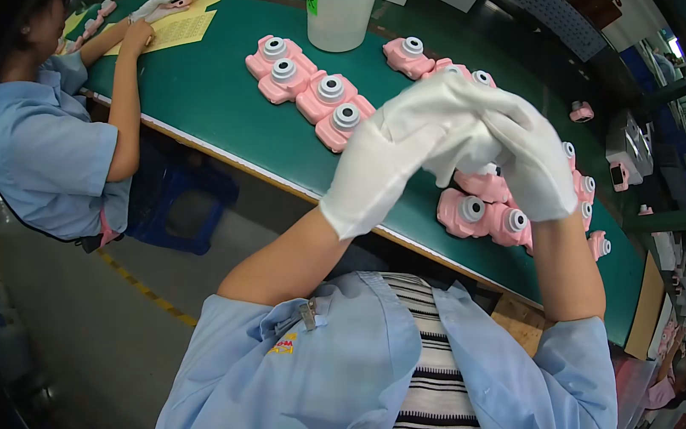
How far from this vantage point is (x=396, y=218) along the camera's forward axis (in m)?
0.348

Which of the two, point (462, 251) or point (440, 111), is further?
point (462, 251)

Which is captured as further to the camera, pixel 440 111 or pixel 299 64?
pixel 299 64

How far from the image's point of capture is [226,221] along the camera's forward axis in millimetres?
1056

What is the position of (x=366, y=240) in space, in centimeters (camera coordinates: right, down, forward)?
(5.2, 5.8, 56.8)

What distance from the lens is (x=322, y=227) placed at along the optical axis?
0.779ft

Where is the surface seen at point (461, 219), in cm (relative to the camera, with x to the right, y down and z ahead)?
(15.7, 0.6, 32.2)

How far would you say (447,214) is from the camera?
333mm

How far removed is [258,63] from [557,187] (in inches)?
15.64

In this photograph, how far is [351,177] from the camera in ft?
0.662

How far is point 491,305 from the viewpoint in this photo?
652 millimetres

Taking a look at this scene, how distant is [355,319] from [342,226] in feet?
0.275

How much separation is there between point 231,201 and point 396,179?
0.975 meters

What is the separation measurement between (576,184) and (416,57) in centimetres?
40.1

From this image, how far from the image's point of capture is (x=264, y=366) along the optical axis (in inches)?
6.62

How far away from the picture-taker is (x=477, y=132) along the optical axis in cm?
18.4

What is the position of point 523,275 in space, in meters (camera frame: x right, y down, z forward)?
(0.299, 0.099, 0.352)

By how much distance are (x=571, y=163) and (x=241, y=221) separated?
1.212 meters

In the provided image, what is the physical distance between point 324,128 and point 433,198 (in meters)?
0.177

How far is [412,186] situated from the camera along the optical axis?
35.0 centimetres
